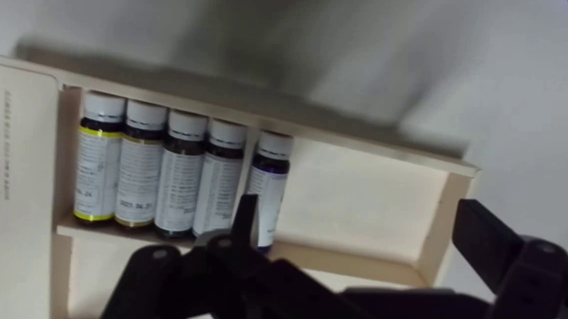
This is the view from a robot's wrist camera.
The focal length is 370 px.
How far away from the viewer does the purple-banded bottle seen at (270, 186) sit?
A. 226 millimeters
B. 57 millimeters
C. 113 millimeters
D. 28 millimeters
A.
Work out how far the purple-banded bottle seen at (270, 186) is from the spot at (561, 84).
A. 205 millimeters
B. 371 millimeters
A.
What's the depth of the spot at (447, 82) in this frame?
A. 70 millimeters
B. 158 millimeters
C. 237 millimeters
D. 106 millimeters
C.
the camera and the spot at (198, 150) more than 100 millimeters apart?
A. No
B. Yes
B.
Please tell me the depth of the spot at (255, 154) as seen from the camera.
A. 49 millimeters
B. 226 millimeters
C. 81 millimeters
D. 136 millimeters
B.
Work out how far the spot at (561, 84) is from the camera's viewpoint.
A. 243 millimeters
B. 435 millimeters
C. 135 millimeters
A.
Tell me the distance from the viewpoint to the spot at (271, 23).
A. 479 millimeters
B. 222 millimeters
C. 2230 millimeters
D. 1033 millimeters
B.
